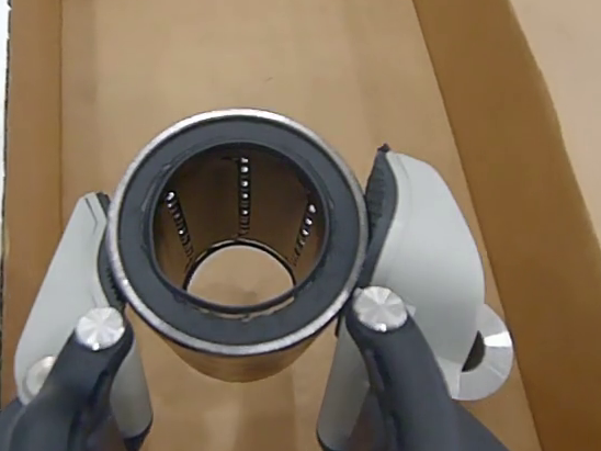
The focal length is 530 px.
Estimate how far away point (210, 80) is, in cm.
28.0
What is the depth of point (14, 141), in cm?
19.7
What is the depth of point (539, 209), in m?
0.218
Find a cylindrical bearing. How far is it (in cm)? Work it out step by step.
Pixel: (142, 252)
Endpoints: (236, 109), (236, 358)
Size in pixels = 358 - 109 = 249 px
Real size ≈ 5.1 cm
Depth = focal length * real size / size in pixels = 530 * 5.1 / 249 = 10.9 cm
